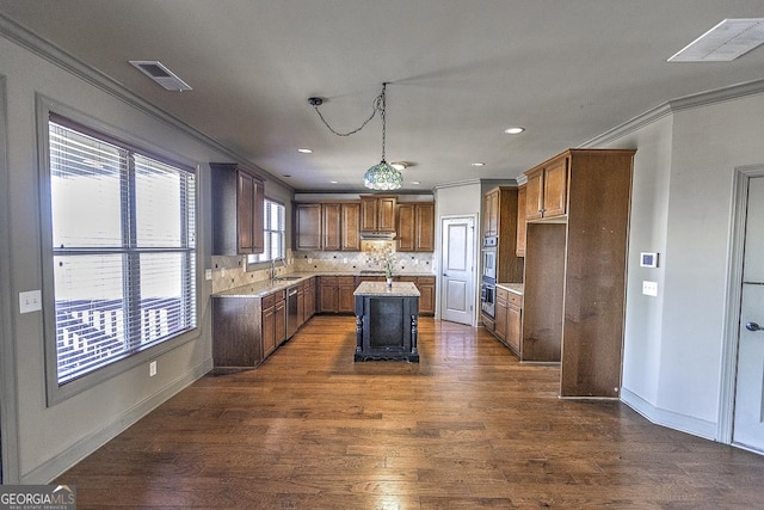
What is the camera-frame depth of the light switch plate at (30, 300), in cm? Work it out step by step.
Edge pixels: (30, 290), (30, 312)
Actual size across the view ~ 13.2 cm
Size in pixels = 312 - 290 = 22 px
Focal length ~ 350 px
Distance = focal length * actual size / size in pixels = 350 * 13.2 / 22 = 210.0 cm
